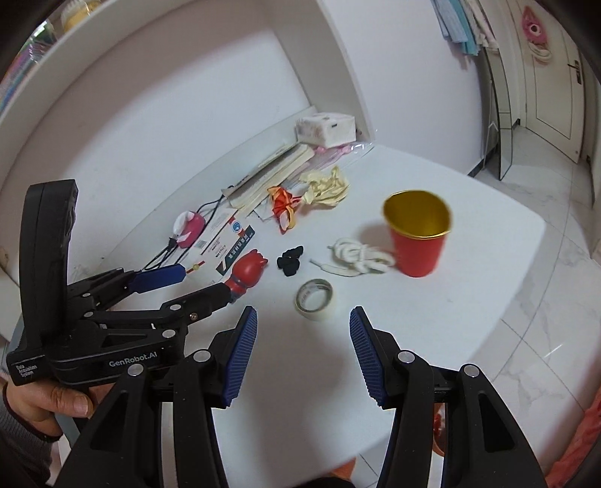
**Judge whether the black crumpled scrap near (289,261) lies more than 0.1 m away from the camera.
A) No
B) Yes**
B)

**For my depth test, please say which of the tape roll near (315,299) and the red-orange wrapper near (286,205) is the farther object.
A) the tape roll
B) the red-orange wrapper**
B)

**Please tell me the depth of the crumpled cream paper near (328,186) as seen from the camera.
A) 0.219 m
B) 0.354 m**
B)

**Estimate the distance between the camera and the red figurine near (250,272).
A) 0.320 m
B) 0.504 m
C) 1.252 m
D) 0.794 m**
A)

